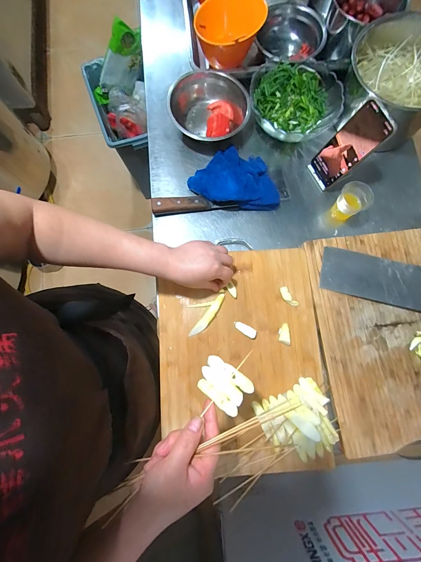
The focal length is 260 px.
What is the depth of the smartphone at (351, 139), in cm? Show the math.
Opposite edges: (313, 178), (386, 111)
True size parallel to the image plane ~ 19.2 cm
Size in the image = sqrt((386 - 313)**2 + (178 - 111)**2) = 99 px
Depth = focal length * true size / size in the image = 260 * 19.2 / 99 = 50.4 cm
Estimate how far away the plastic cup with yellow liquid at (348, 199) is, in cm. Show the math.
Opposite edges: (329, 214), (371, 189)
True size parallel to the image plane ~ 9.9 cm
Size in the image = sqrt((371 - 329)**2 + (214 - 189)**2) = 49 px
Depth = focal length * true size / size in the image = 260 * 9.9 / 49 = 52.5 cm
